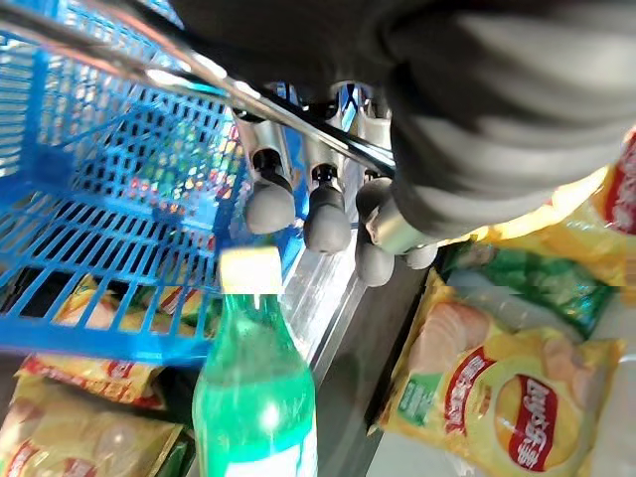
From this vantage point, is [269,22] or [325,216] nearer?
[269,22]

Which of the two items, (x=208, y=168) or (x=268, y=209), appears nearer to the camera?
(x=268, y=209)

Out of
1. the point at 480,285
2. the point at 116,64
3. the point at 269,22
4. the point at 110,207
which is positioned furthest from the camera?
the point at 480,285

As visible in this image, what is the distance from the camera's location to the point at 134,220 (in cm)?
36.8

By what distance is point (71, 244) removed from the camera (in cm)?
30.5

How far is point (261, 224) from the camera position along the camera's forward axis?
0.115 meters

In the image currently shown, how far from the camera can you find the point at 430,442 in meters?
0.360

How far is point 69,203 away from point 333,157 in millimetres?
352

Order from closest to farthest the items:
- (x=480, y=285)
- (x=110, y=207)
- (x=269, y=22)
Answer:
(x=269, y=22)
(x=110, y=207)
(x=480, y=285)

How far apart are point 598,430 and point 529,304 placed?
0.160m

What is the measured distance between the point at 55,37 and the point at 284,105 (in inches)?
2.34

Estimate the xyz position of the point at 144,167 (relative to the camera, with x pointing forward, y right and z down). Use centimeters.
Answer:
(36.8, -21.3, -10.5)

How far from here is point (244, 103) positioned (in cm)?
9.2

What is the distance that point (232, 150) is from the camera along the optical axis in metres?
0.386

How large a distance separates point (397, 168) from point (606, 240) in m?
0.439

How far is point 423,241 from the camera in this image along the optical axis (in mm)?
98

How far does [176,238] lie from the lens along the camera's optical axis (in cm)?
37.6

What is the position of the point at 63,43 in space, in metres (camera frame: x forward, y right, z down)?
(0.078, -0.067, -0.054)

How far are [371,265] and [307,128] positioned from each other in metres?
0.054

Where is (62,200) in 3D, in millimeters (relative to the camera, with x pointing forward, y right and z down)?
(344, -290, -62)

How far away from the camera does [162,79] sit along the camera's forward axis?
0.089m

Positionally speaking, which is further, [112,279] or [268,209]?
[112,279]

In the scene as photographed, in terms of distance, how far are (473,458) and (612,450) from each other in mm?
154
